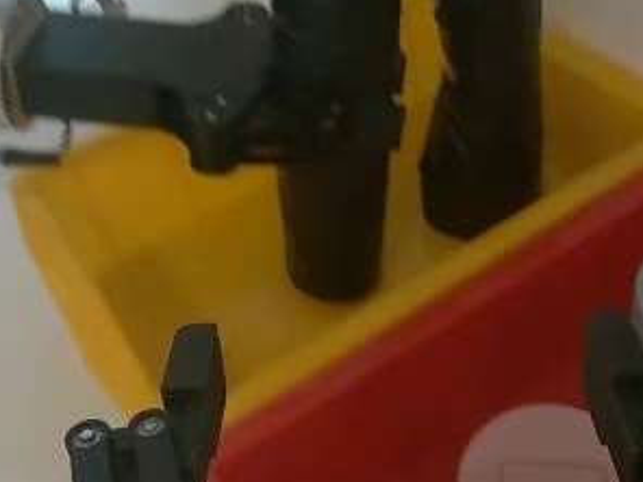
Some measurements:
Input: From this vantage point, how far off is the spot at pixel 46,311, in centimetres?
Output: 41.8
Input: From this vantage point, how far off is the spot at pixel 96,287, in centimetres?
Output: 32.2
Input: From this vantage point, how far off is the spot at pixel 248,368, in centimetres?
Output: 36.9
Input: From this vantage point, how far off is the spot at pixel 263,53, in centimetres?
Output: 31.7
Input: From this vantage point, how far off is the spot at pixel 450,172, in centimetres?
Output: 36.8
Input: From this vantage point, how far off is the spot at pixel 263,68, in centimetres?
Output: 31.3
